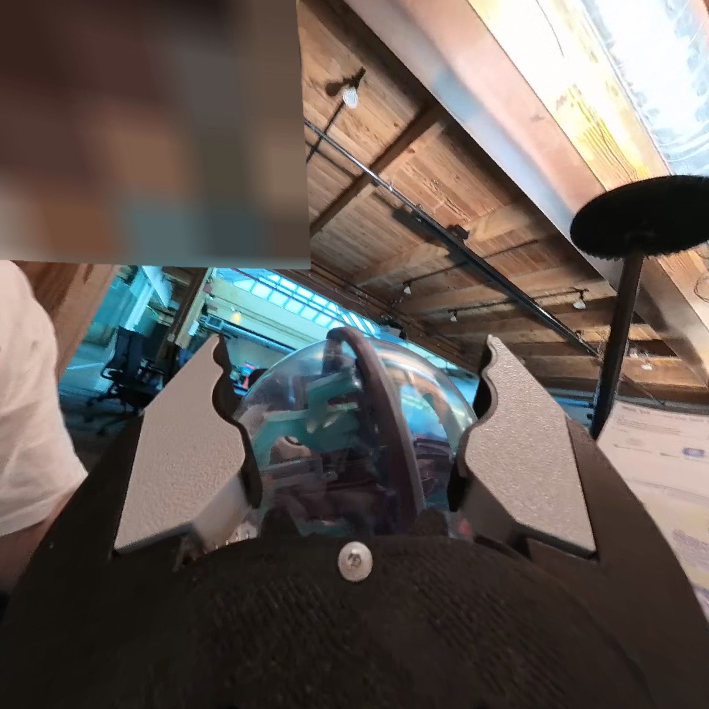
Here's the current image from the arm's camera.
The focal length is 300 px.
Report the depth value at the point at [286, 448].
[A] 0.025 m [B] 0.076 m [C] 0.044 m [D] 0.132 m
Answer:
D
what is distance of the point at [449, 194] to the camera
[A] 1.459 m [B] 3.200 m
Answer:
B
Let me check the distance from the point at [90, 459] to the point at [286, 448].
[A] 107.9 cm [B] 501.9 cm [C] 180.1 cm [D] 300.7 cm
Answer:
D
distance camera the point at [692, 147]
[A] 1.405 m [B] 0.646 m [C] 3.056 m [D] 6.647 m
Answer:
A
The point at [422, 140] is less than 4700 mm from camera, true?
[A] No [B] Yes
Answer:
B
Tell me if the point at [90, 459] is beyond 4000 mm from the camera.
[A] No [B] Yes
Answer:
A
